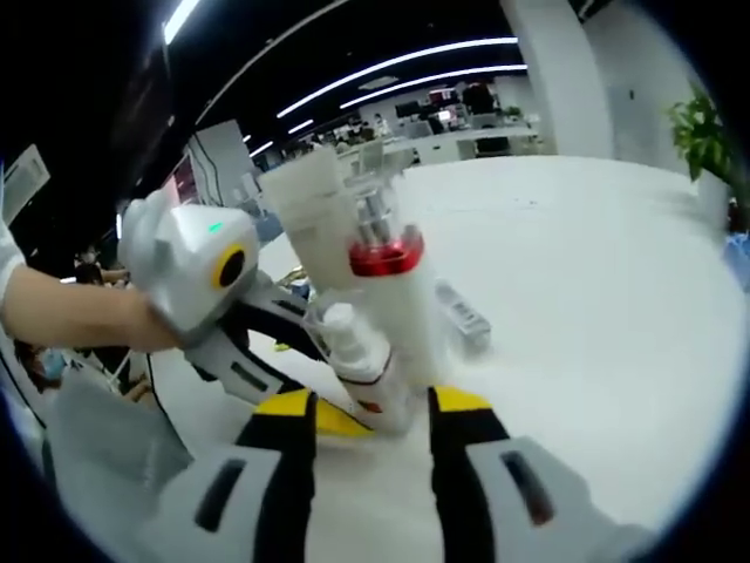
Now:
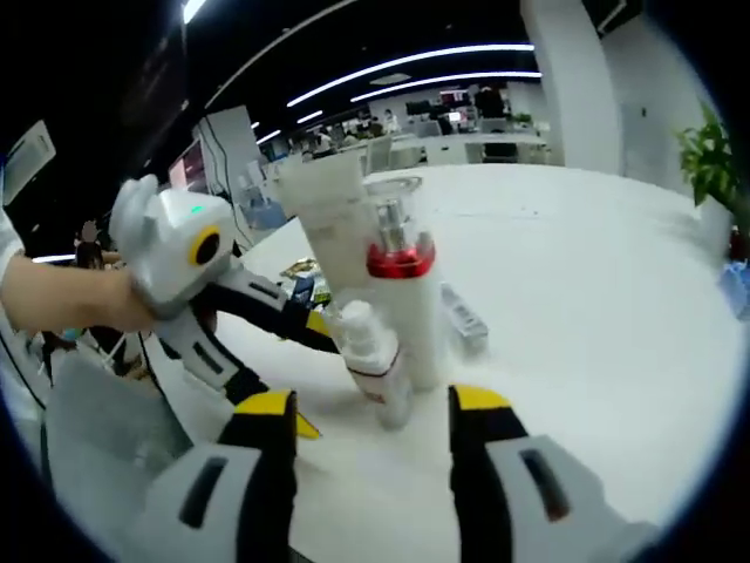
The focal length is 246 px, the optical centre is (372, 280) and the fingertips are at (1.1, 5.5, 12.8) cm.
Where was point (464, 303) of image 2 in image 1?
[463, 299]
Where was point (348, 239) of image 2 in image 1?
[330, 238]
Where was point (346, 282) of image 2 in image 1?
[330, 284]
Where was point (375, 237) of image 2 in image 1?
[356, 232]
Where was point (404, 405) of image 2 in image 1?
[404, 411]
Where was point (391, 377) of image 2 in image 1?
[386, 382]
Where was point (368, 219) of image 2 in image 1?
[347, 214]
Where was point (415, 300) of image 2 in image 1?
[404, 298]
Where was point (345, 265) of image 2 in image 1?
[328, 266]
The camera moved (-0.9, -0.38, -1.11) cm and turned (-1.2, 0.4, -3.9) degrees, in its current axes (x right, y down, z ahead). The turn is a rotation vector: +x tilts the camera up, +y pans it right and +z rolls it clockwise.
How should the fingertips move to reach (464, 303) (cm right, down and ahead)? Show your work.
Same point in image 1: (463, 299)
Lens distortion: small
Corrected for the turn = (463, 299) rotated by (1.2, -0.4, 3.9) degrees = (460, 300)
Parallax in x = 460 - 464 = -4 px, too small to triangulate
Depth by eye ~ 22.8 cm
Right of the camera ~ 9.0 cm
Down from the camera ~ 2.2 cm
From the fingertips = (right, down, depth) - fingertips = (9.0, 2.2, 22.8) - (1.1, 5.5, 12.8) = (7.9, -3.3, 10.0) cm
Between the fingers? no
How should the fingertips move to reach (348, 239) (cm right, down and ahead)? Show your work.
Same point in image 1: (330, 238)
Lens distortion: small
Corrected for the turn = (330, 238) rotated by (1.2, -0.4, 3.9) degrees = (331, 230)
Parallax in x = 331 - 348 = -17 px
Pixels from centre = 331 - 372 = -41 px
Depth = (focal length * move right - pixels from centre * move ahead) / parallax = (246 * (-0.9) - (-41) * (-1.11)) / (-17) = (-221.4 - 45.51) / (-17) = -266.91 / (-17) = 15.7 cm
Right of the camera = (x - centre x) * depth / focal length = (348 - 372) * 15.7 / 246 = -1.5 cm
Down from the camera = (y - centre y) * depth / focal length = (239 - 280) * 15.7 / 246 = -2.6 cm
From the fingertips = (right, down, depth) - fingertips = (-1.5, -2.6, 15.7) - (1.1, 5.5, 12.8) = (-2.6, -8.1, 2.9) cm
Between the fingers? no
